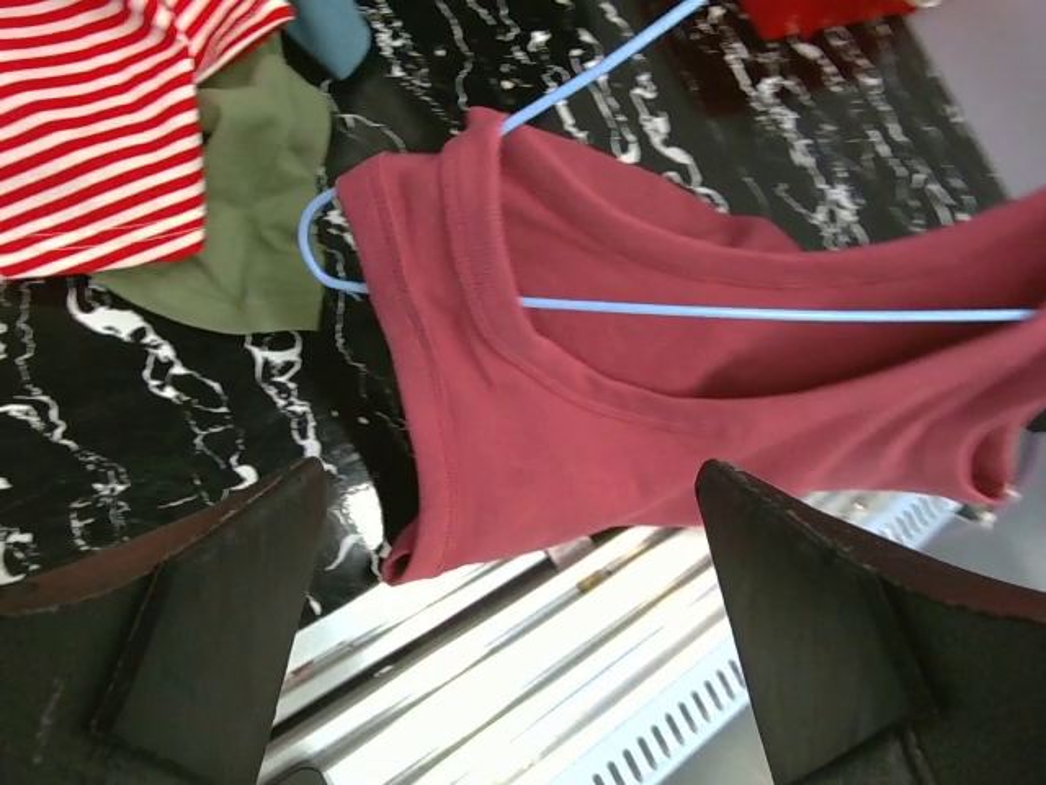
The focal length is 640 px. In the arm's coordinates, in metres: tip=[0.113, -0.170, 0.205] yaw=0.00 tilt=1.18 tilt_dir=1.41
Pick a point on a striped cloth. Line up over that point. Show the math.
Striped cloth: pixel (100, 74)
Where the gripper would land: (381, 537)
Gap right in the image ≈ -0.142 m
Gap up in the image ≈ 0.181 m
Image right, in the arm's axes = (cos(yaw), sin(yaw)) = (cos(0.00), sin(0.00)) = (1.000, 0.000)
Image up, in the arm's axes = (-sin(yaw), cos(yaw)) = (0.000, 1.000)
Move = gap right × image right + gap up × image up = -0.142 × (1.000, 0.000) + 0.181 × (0.000, 1.000) = (-0.142, 0.181) m
New position = tip + move = (0.113, -0.170) + (-0.142, 0.181) = (-0.029, 0.011) m
Length of the move = √((-0.142)² + 0.181²) = 0.230 m
Already lined up (within 0.02 m)? 0.230 ≥ 0.02, so no
